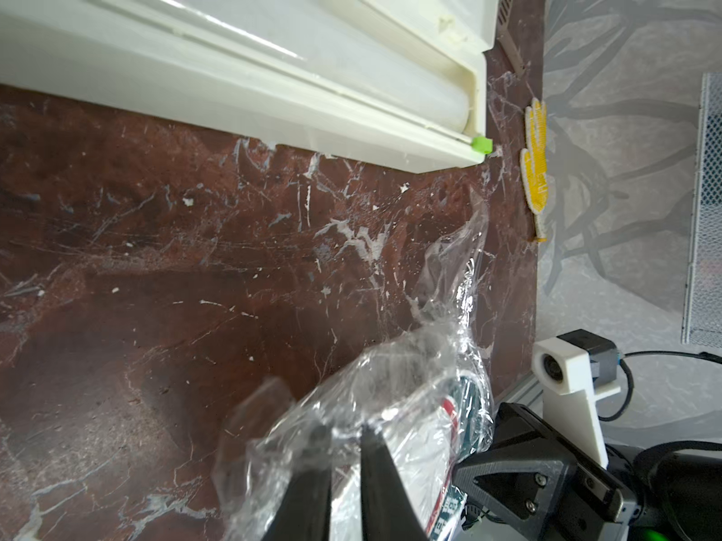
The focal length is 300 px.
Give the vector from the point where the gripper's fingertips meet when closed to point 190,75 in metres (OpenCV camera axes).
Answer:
(-0.069, -0.129, 0.032)

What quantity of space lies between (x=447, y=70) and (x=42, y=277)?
0.306m

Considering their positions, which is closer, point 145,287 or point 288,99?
point 288,99

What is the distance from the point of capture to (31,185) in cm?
14.2

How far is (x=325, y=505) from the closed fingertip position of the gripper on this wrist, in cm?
3.0

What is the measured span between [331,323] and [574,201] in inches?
23.54

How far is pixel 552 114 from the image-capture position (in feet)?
2.093

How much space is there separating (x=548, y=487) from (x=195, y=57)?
12.76 inches

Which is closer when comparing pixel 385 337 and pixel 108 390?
pixel 108 390

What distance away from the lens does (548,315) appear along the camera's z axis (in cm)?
68.4

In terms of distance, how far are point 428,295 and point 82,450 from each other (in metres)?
0.329

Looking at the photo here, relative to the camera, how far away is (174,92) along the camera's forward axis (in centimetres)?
14.2

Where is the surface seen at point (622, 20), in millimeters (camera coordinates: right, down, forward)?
(453, -410, 552)

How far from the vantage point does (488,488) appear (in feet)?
0.761

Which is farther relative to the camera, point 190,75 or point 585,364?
point 585,364

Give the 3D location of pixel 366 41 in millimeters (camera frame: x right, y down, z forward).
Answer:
(3, -138, 195)

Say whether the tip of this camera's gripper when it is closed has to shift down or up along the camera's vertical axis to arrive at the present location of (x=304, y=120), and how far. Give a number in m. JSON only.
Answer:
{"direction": "up", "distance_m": 0.133}

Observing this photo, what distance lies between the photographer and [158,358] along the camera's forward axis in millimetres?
185

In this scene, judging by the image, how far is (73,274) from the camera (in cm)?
15.5

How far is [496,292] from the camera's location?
1.657 ft

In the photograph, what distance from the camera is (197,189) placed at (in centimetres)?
19.4

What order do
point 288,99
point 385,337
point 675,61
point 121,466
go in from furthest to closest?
point 675,61, point 385,337, point 121,466, point 288,99

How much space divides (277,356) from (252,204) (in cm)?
11.3

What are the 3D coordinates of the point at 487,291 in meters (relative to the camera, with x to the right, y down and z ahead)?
(0.194, 0.030, 0.483)

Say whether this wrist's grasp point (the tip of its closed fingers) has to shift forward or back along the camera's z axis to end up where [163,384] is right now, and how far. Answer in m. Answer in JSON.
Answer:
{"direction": "forward", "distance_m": 0.092}

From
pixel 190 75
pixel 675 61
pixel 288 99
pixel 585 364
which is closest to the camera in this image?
pixel 190 75

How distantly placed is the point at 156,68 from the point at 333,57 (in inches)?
3.76
